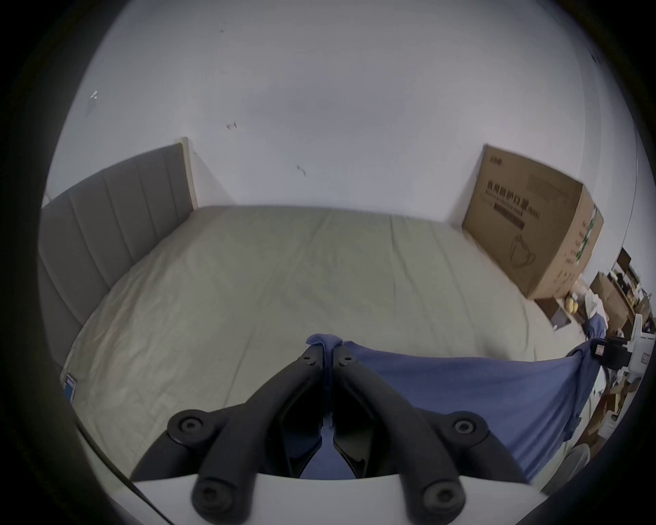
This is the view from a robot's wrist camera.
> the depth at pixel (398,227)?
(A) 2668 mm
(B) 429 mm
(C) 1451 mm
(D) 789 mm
D
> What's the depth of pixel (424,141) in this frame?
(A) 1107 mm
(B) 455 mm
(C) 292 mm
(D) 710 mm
D
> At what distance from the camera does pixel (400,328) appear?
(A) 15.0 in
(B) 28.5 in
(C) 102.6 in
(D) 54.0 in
A
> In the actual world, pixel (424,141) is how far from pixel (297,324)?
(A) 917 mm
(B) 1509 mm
A
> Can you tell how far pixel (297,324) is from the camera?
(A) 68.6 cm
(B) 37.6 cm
B
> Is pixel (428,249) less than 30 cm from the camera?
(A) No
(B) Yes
A
